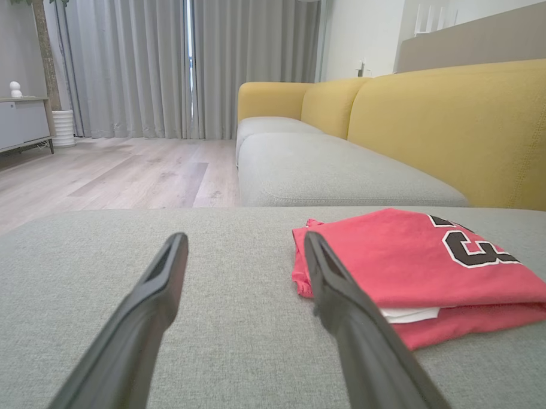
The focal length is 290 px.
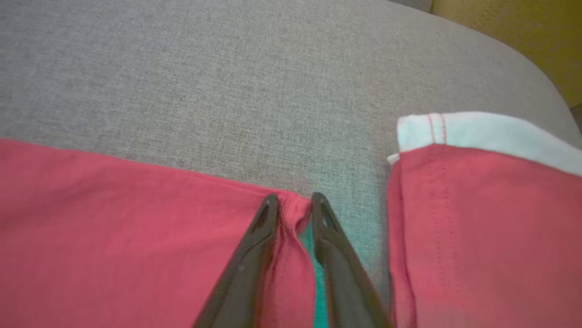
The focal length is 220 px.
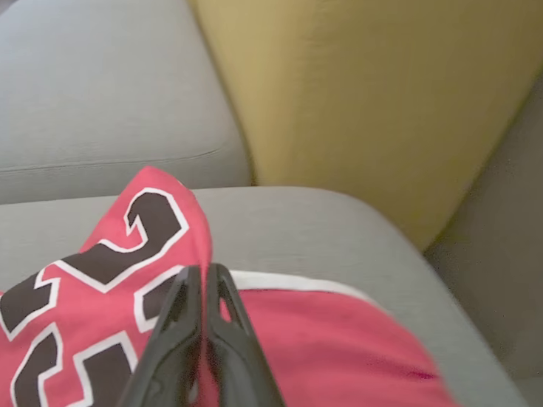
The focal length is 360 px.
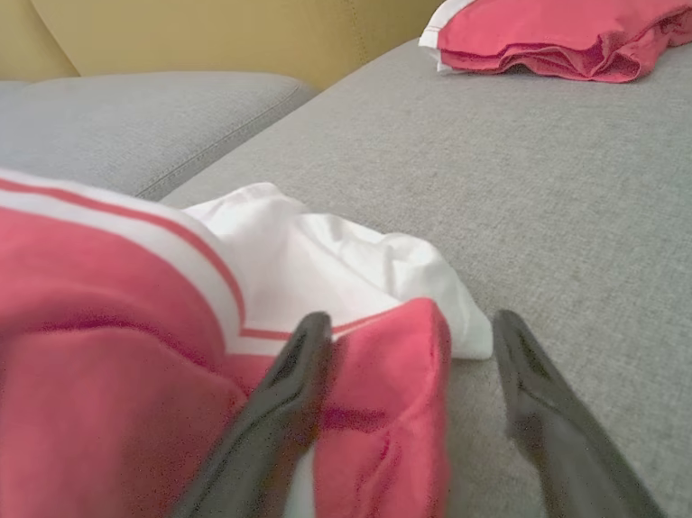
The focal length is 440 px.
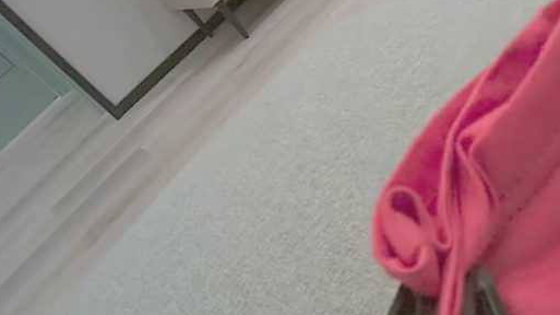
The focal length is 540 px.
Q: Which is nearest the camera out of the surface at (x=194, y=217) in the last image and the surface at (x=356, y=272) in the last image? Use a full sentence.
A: Checking the surface at (x=194, y=217) in the last image against the surface at (x=356, y=272) in the last image, the one with less depth is the surface at (x=356, y=272) in the last image.
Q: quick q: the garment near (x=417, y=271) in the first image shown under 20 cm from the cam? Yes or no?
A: No.
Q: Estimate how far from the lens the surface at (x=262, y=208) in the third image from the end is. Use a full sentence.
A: The surface at (x=262, y=208) in the third image from the end sits 36.4 cm from the camera.
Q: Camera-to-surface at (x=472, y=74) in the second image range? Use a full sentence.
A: Judging by eye, the surface at (x=472, y=74) in the second image is 17.7 cm from the camera.
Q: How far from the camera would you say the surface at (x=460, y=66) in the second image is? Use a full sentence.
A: The surface at (x=460, y=66) in the second image appears at a camera distance of 17.8 cm.
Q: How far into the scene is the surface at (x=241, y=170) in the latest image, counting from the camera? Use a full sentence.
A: The surface at (x=241, y=170) in the latest image sits 48.1 cm from the camera.
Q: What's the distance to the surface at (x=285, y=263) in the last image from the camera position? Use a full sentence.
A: From where the picture was taken, the surface at (x=285, y=263) in the last image is about 32.0 cm away.
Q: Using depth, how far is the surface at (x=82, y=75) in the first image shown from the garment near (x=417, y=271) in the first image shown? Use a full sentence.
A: distance from the surface at (x=82, y=75) in the first image shown to the garment near (x=417, y=271) in the first image shown is roughly 410.7 cm
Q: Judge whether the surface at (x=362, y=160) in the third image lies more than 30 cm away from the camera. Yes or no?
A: Yes.
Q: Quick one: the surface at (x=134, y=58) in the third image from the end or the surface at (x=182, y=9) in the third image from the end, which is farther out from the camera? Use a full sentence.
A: Of the surface at (x=182, y=9) in the third image from the end and the surface at (x=134, y=58) in the third image from the end, the more remote from the camera is the surface at (x=182, y=9) in the third image from the end.
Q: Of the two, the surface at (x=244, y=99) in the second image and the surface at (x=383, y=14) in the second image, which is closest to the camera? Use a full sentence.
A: Of the surface at (x=244, y=99) in the second image and the surface at (x=383, y=14) in the second image, the lower depth value goes to the surface at (x=244, y=99) in the second image.
